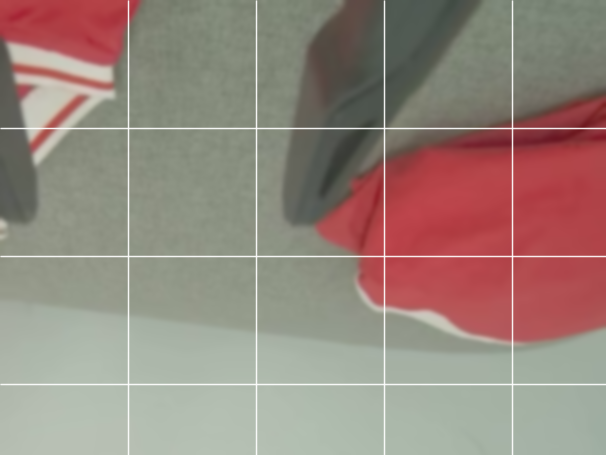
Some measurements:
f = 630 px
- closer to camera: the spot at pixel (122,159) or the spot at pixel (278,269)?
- The spot at pixel (122,159) and the spot at pixel (278,269) differ in depth, and the closer of them is the spot at pixel (122,159).
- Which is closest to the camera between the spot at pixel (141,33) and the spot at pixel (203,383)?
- Comparing how far the spot at pixel (141,33) and the spot at pixel (203,383) are from the camera, the nearer is the spot at pixel (141,33).
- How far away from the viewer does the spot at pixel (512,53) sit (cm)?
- Looking through the camera, the spot at pixel (512,53) is about 24 centimeters away.
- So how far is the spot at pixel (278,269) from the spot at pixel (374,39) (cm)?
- In the real scene, the spot at pixel (278,269) and the spot at pixel (374,39) are separated by 29 centimeters, point to point.
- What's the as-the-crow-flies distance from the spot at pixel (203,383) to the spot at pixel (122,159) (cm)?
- The real-world distance between the spot at pixel (203,383) and the spot at pixel (122,159) is approximately 37 centimeters.
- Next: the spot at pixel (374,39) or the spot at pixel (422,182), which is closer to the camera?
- In the comparison between the spot at pixel (374,39) and the spot at pixel (422,182), the closer to the camera is the spot at pixel (374,39).
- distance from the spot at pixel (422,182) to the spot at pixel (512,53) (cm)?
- As the crow flies, the spot at pixel (422,182) to the spot at pixel (512,53) is 6 centimeters.
